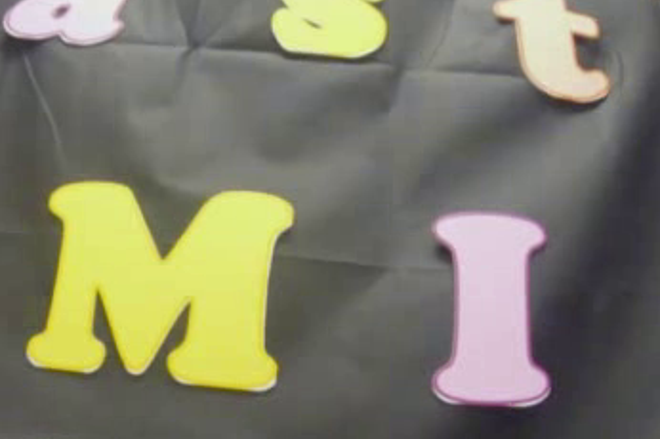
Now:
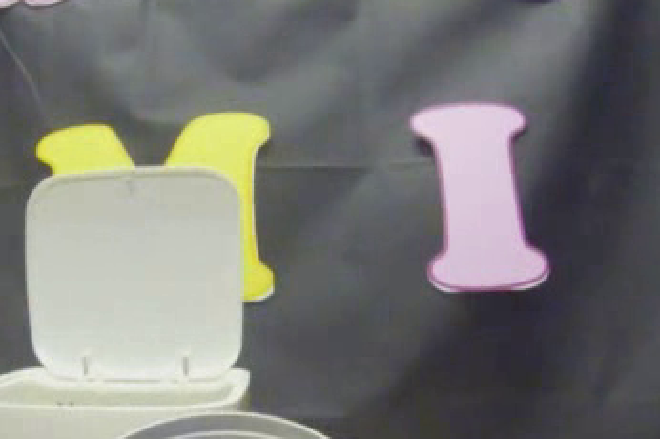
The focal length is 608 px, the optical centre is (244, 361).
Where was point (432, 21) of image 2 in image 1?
[466, 121]
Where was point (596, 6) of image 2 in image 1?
[626, 122]
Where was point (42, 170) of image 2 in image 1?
[52, 222]
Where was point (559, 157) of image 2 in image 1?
[571, 276]
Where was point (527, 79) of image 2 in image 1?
[551, 192]
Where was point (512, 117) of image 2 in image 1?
[533, 232]
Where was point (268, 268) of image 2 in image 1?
[272, 359]
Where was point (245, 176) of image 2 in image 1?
[261, 262]
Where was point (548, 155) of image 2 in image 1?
[561, 273]
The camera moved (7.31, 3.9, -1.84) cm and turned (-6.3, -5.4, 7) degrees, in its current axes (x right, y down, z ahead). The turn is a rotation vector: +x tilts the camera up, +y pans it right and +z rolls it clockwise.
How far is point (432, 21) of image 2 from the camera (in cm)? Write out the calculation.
In image 1: (466, 121)
Lens distortion: too large to triangulate
Depth ≈ 74.6 cm
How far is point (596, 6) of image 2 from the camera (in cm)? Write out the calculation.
In image 1: (626, 122)
Lens distortion: too large to triangulate
Depth ≈ 65.3 cm
